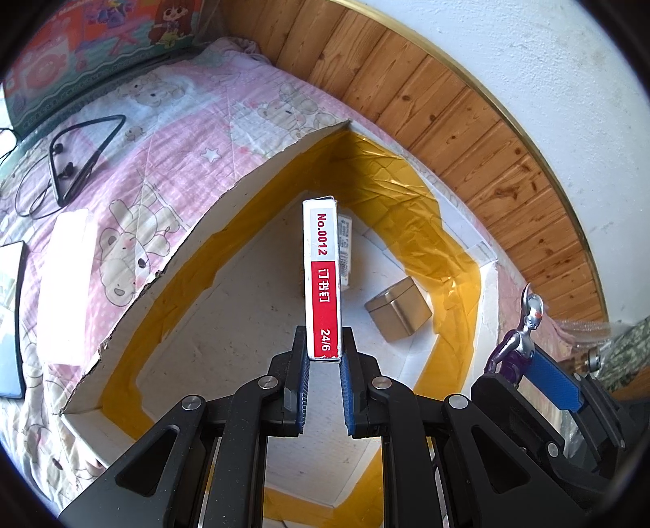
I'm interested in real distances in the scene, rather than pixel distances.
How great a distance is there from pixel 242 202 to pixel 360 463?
0.860 ft

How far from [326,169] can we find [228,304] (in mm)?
176

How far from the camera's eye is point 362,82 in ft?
1.31

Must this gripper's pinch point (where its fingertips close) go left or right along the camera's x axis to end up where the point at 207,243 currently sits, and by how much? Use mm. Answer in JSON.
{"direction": "left", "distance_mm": 70}

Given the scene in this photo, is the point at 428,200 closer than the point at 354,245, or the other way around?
the point at 428,200

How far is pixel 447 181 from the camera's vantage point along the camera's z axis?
48.4cm

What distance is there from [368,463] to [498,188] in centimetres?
55.5

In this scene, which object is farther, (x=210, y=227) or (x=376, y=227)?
(x=376, y=227)

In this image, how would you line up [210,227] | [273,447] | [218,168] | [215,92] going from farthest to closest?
[215,92] > [218,168] > [273,447] > [210,227]

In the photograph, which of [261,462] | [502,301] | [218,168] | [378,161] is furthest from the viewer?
[502,301]

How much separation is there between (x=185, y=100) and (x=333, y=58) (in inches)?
11.93

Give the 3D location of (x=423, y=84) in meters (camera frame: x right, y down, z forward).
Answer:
(0.192, -0.348, 0.350)

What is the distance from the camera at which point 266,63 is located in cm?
40.6

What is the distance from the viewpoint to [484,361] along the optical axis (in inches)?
6.68

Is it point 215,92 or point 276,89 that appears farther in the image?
point 276,89

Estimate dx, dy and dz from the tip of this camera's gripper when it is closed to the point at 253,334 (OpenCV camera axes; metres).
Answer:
(-0.061, 0.024, 0.084)

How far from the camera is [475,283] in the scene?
246mm

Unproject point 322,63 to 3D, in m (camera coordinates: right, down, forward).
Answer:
(0.002, -0.428, 0.392)

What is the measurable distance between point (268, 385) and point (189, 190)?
24.4 cm

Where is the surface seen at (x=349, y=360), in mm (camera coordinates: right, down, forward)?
(11, 35, 91)

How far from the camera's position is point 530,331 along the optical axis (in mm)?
91

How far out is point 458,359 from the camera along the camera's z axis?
0.20 meters

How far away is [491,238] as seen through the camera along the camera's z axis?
492 mm

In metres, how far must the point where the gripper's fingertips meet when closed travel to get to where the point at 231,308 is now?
0.12

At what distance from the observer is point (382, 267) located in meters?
0.31

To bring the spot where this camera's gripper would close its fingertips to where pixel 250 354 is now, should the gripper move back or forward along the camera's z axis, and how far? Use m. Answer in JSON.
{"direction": "forward", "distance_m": 0.075}

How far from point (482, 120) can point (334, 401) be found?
524 millimetres
